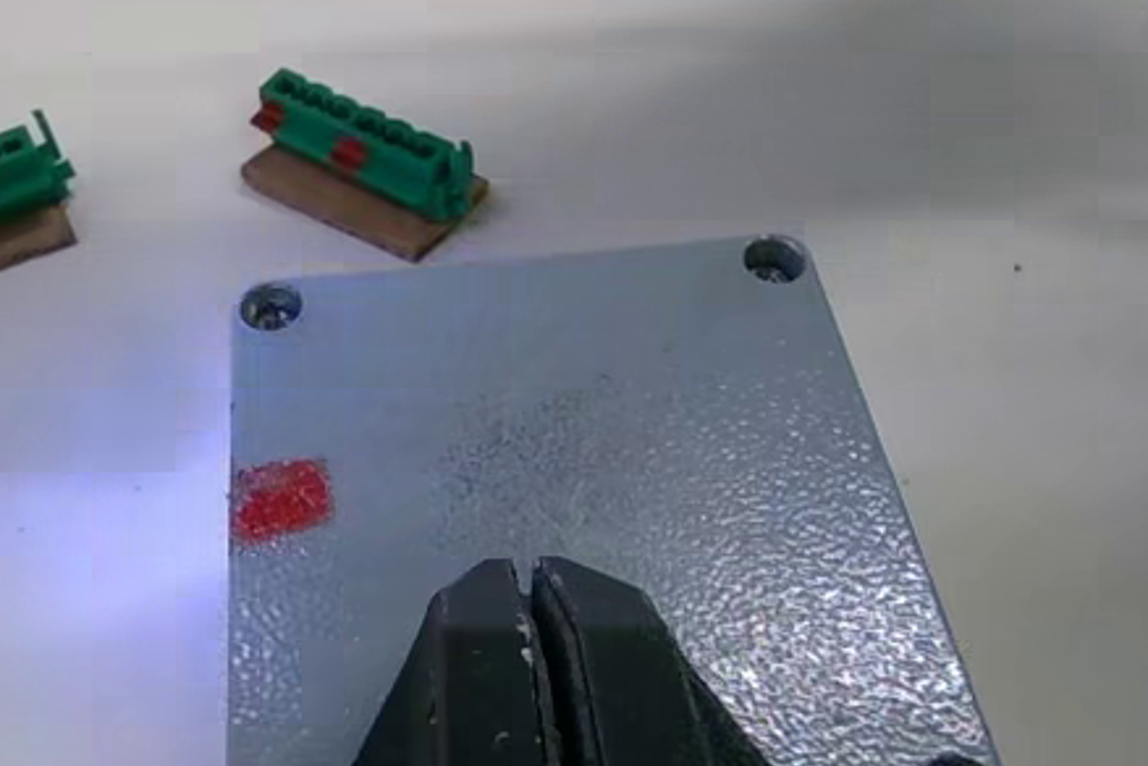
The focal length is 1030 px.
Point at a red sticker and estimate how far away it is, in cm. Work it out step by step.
Pixel: (279, 499)
Opposite edges: (231, 509), (332, 489)
Span in pixels = √((332 - 231)² + (509 - 489)²) = 103 px
Actual span ≈ 1.1 cm
Distance = focal length · actual span / span in pixels = 1030 · 1.1 / 103 = 11.0 cm
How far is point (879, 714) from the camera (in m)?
0.095
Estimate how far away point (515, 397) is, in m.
0.116
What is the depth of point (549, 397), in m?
0.116
